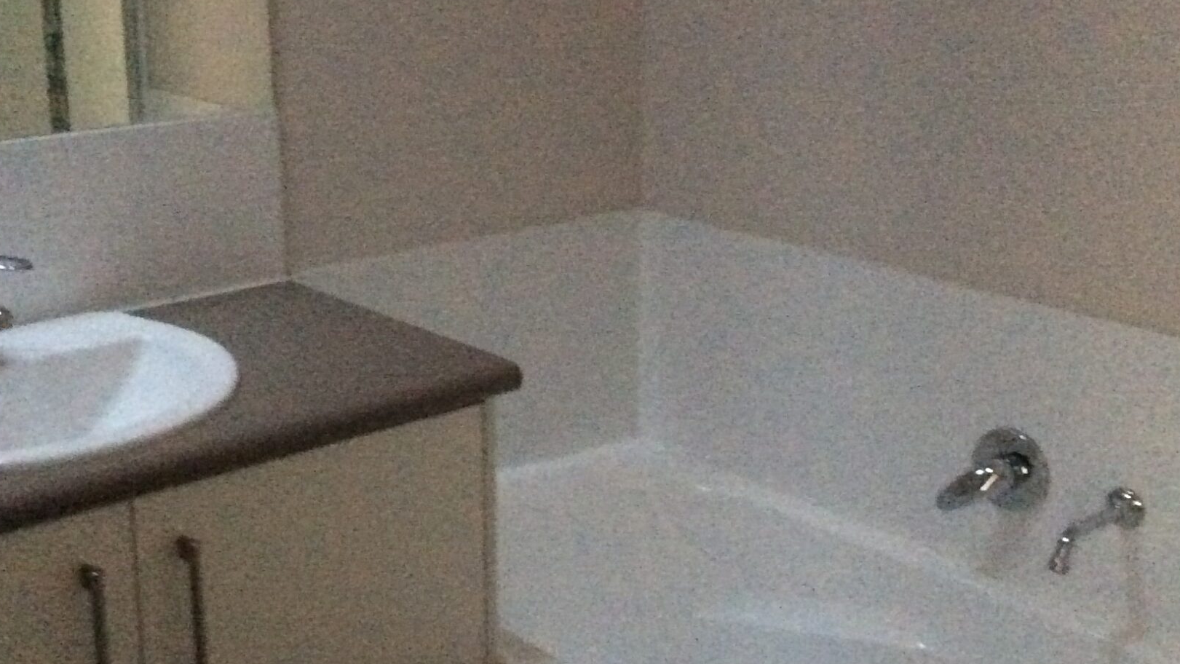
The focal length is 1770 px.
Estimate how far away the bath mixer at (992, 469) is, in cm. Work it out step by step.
Endpoints: (938, 491), (1047, 491)
Physical span ≈ 14.9 cm
Span in pixels = 1047 - 938 = 109 px
Depth = focal length * physical span / span in pixels = 1770 * 14.9 / 109 = 242.0 cm
